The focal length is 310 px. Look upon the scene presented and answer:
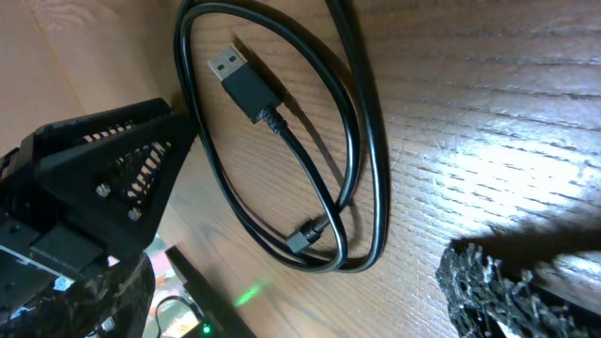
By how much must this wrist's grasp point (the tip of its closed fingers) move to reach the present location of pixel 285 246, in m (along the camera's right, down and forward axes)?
(-0.007, 0.009, 0.074)

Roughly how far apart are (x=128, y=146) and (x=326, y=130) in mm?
115

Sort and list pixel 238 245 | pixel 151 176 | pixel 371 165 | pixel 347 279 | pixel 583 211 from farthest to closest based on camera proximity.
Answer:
pixel 238 245, pixel 151 176, pixel 347 279, pixel 371 165, pixel 583 211

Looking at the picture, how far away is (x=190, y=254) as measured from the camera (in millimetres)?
457

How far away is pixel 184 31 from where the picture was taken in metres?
0.14

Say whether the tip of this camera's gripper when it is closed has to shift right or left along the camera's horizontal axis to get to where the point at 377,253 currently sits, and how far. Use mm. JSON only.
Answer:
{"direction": "right", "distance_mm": 28}

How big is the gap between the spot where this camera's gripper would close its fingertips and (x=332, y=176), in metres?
0.04

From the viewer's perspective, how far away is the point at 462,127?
0.07 meters

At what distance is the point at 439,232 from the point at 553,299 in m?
0.03

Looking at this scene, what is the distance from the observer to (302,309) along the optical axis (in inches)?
7.71

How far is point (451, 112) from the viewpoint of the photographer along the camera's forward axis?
0.218 feet

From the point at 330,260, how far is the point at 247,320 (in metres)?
0.28

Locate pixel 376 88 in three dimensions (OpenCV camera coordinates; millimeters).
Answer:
(20, -20, 78)

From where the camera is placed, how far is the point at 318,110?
0.323ft

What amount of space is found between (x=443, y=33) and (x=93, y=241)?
171 mm

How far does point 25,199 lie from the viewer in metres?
0.14

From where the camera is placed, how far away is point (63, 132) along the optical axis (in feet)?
0.62

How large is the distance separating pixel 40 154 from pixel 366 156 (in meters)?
0.19

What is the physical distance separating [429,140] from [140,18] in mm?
175

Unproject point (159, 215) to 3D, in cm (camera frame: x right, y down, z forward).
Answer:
(-7.9, 2.7, 17.3)

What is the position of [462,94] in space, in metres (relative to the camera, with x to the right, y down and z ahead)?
(0.034, -0.015, 0.063)

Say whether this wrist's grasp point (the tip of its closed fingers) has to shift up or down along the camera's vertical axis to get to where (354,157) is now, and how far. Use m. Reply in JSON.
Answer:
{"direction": "up", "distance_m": 0.038}

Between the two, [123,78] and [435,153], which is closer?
[435,153]

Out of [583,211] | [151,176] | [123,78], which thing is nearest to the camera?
[583,211]

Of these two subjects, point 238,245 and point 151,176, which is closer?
point 151,176

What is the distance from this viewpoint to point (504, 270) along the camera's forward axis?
0.247ft

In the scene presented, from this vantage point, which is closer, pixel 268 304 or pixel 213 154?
pixel 213 154
